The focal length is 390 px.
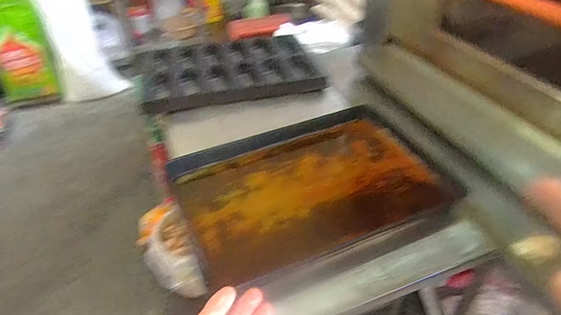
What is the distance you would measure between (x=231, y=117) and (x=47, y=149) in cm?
180.2

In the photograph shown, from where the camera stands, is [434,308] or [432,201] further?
[434,308]

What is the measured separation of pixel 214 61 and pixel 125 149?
1075mm

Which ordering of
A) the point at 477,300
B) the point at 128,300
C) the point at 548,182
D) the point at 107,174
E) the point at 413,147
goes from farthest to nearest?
the point at 107,174 → the point at 128,300 → the point at 477,300 → the point at 413,147 → the point at 548,182

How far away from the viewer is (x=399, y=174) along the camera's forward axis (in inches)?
36.81

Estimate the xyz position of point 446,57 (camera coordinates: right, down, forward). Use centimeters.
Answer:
(44.5, -26.9, 104.6)

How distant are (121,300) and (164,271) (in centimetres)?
33.7

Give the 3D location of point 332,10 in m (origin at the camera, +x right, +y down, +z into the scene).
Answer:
(0.346, -0.972, 2.565)

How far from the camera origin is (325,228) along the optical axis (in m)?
0.79

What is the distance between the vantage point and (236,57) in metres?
1.43

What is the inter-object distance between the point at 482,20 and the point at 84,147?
87.06 inches

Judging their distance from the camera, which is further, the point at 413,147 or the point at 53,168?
the point at 53,168

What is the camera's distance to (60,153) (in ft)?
7.63

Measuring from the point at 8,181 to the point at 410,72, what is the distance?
85.06 inches

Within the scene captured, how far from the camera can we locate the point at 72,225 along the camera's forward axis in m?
1.82

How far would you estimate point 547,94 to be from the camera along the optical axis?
0.80m

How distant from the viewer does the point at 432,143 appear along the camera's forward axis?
1043 mm

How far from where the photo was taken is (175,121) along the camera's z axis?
1126 mm

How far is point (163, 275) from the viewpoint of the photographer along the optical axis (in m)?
1.34

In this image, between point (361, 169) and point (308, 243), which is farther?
point (361, 169)

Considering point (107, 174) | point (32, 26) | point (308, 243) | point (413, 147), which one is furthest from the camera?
point (32, 26)

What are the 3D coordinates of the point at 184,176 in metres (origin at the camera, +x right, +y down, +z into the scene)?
(-0.227, 0.045, 0.921)

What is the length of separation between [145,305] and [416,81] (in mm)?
1275
